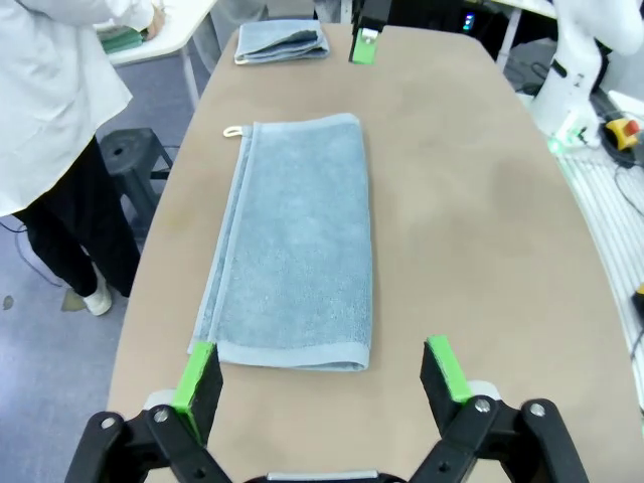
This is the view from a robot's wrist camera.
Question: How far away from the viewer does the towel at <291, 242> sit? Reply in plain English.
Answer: 40.8 cm or so.

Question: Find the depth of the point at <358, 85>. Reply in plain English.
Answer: It's roughly 59.6 cm from the lens.

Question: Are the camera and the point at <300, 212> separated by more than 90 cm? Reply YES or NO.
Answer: NO.

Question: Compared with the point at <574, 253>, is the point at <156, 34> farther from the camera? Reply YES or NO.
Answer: YES.

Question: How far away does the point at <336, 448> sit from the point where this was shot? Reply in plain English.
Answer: Maybe 28.9 cm.

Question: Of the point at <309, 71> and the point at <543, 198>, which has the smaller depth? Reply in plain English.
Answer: It's the point at <543, 198>.

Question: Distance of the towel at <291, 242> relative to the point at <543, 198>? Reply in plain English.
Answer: Just about 36.2 cm.

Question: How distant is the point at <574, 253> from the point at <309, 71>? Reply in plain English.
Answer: The distance is about 53.5 cm.

